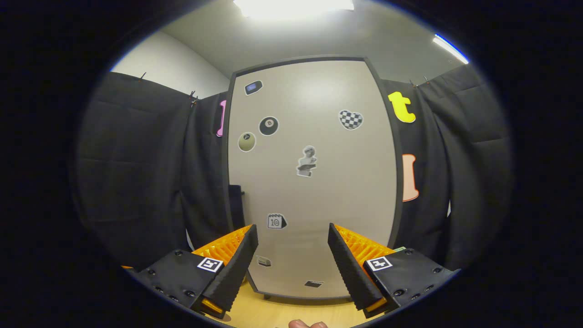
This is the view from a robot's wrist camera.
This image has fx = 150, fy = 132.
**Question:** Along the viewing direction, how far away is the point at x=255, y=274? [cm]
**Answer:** around 30.7 cm

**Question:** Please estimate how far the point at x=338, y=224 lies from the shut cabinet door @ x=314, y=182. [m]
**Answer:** around 0.109 m

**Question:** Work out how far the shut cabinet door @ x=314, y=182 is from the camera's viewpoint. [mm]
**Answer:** around 275 mm

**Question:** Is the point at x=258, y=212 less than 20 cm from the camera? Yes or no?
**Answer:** no

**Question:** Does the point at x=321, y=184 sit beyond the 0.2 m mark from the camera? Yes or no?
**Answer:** yes

